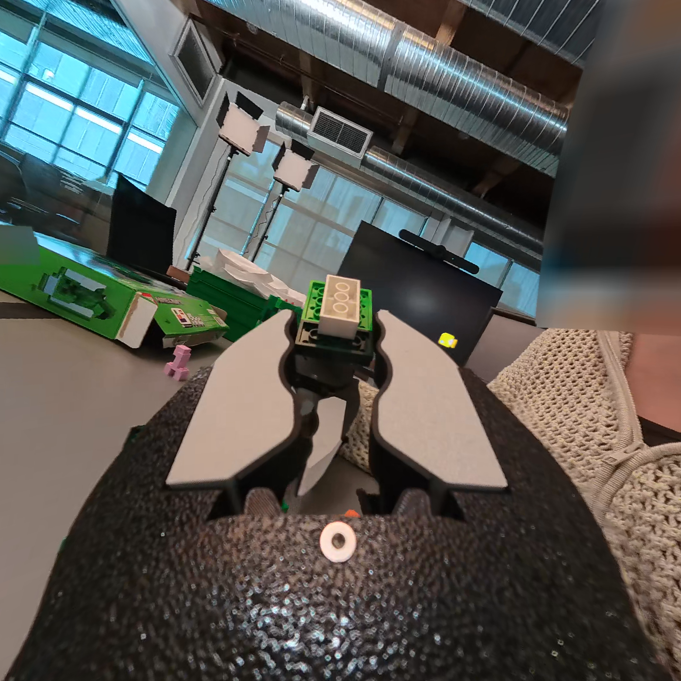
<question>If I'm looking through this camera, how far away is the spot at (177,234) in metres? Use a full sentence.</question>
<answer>The depth of the spot at (177,234) is 4.05 metres.</answer>
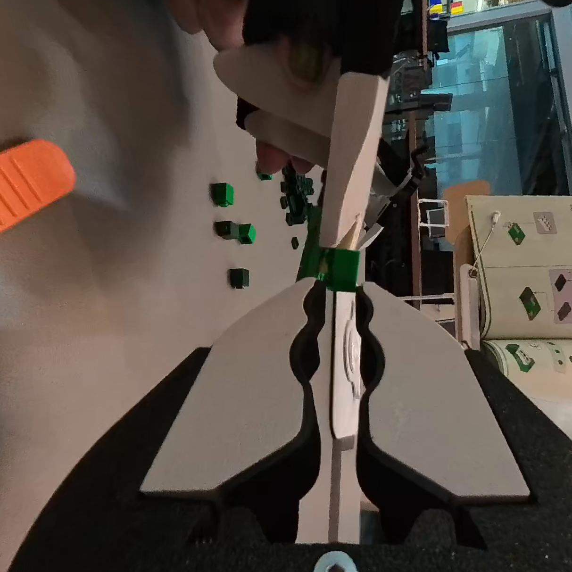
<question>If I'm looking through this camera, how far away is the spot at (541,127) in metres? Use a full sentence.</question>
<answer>The depth of the spot at (541,127) is 4.26 metres.</answer>
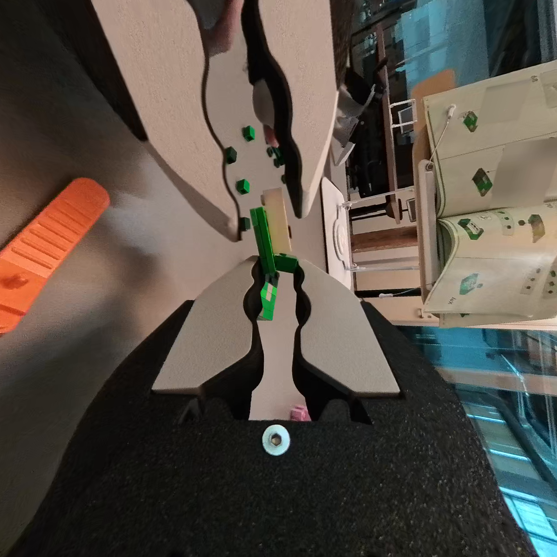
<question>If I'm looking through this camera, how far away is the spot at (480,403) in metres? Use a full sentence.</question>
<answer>The depth of the spot at (480,403) is 4.60 metres.</answer>
